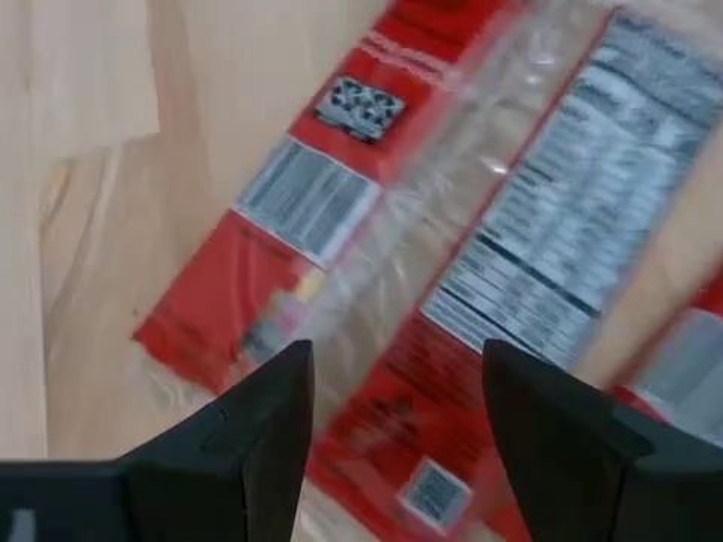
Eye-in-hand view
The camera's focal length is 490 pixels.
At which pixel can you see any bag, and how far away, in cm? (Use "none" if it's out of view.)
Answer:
(x=377, y=271), 14 centimetres
